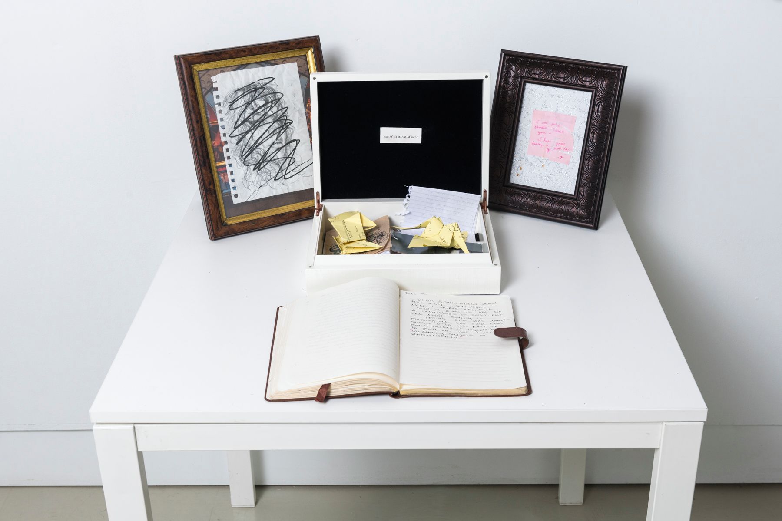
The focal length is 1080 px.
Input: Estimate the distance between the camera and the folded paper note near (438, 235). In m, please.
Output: 1.58 m
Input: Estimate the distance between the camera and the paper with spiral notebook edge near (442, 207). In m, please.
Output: 1.65 m
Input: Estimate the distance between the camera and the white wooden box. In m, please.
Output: 1.66 m
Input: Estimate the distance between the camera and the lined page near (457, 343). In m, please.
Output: 1.40 m
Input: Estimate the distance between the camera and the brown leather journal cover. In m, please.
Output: 1.34 m
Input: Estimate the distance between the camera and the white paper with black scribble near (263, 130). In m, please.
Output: 1.65 m
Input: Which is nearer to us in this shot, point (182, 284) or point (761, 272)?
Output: point (182, 284)
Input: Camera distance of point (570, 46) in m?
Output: 1.72 m
